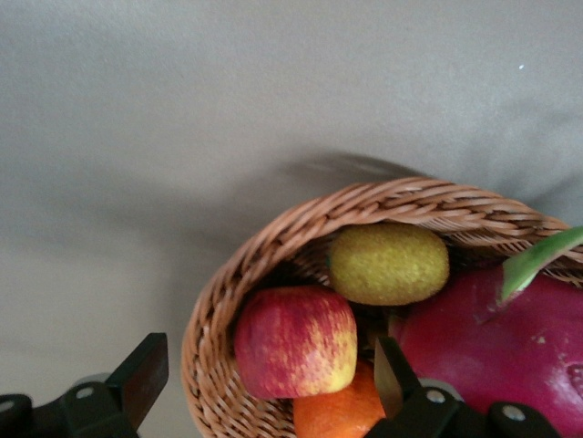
What depth does the camera see point [209, 85] at? -> approximately 8.2 in
Please identify which of point [558, 408] and point [130, 315] is nearest the camera. -> point [558, 408]
Quick one: depth of point [327, 297]? -> approximately 7.8 in
How far back from the lens is point [352, 246]? -> approximately 7.3 in
If I'm looking through this camera, how far away is point [504, 87]? -> approximately 8.4 in
how far away is point [362, 354] from the camera in this shot -> approximately 9.6 in
